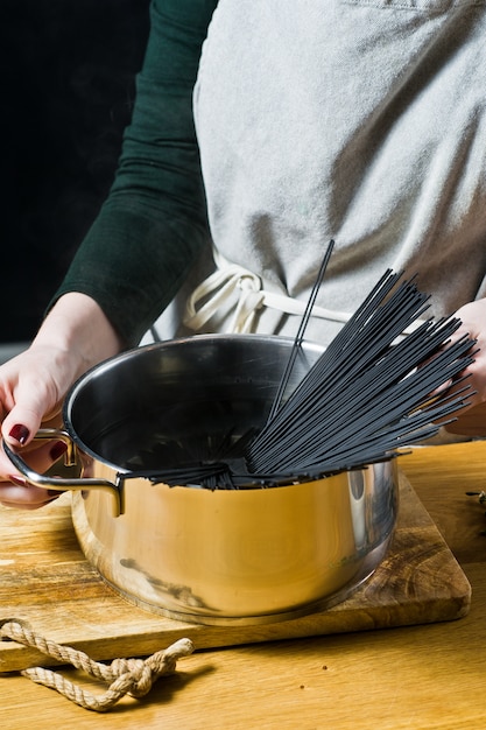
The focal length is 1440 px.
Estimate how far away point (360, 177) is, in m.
1.312
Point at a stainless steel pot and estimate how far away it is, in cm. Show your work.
Location: (212, 524)
Endpoints: (69, 394), (356, 587)
Apparent span = sqrt((356 - 69)^2 + (587 - 394)^2) = 346 px
Physical span: about 23.8 cm
Distance from the camera = focal length * physical span / apparent span = 1440 * 23.8 / 346 = 99.1 cm
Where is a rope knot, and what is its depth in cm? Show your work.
Location: (133, 676)
Endpoints: (110, 665), (150, 686)
Apparent span = sqrt((150 - 110)^2 + (686 - 665)^2) = 45 px
Physical span: about 3.1 cm
Distance from the camera = focal length * physical span / apparent span = 1440 * 3.1 / 45 = 99.2 cm
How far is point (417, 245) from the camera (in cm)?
130.1
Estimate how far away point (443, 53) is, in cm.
124.9
